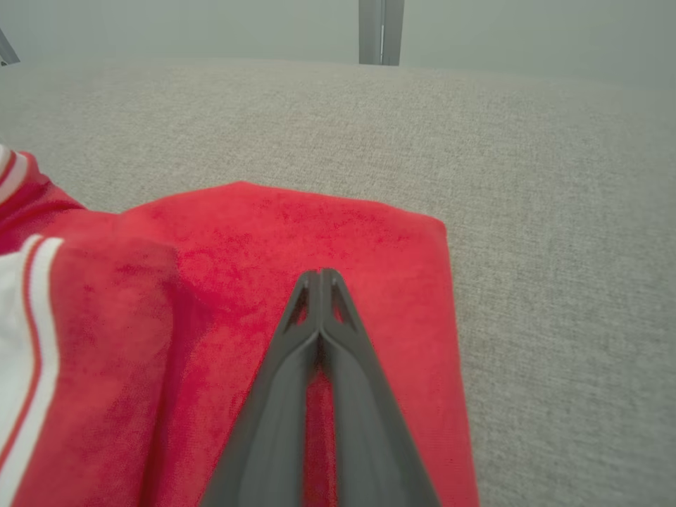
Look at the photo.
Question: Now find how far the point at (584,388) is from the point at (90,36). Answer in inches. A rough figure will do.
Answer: 41 inches

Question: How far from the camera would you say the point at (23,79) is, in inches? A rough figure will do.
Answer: 14 inches

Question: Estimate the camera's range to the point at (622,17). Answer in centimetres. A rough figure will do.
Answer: 48 centimetres

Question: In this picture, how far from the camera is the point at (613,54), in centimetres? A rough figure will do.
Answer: 51 centimetres

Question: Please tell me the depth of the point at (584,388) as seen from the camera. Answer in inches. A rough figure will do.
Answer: 5 inches

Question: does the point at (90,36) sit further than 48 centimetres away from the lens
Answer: Yes

